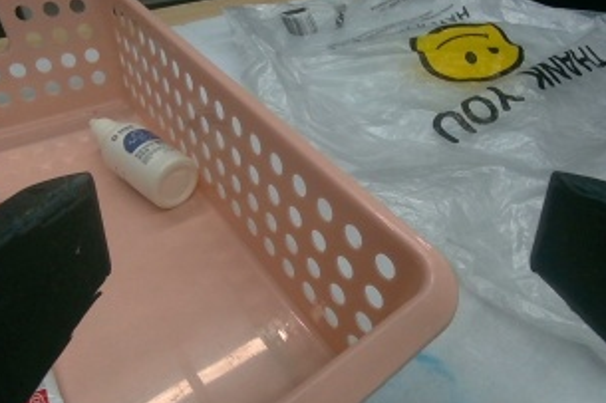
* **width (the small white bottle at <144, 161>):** 29 mm
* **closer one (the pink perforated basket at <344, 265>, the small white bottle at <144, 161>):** the pink perforated basket
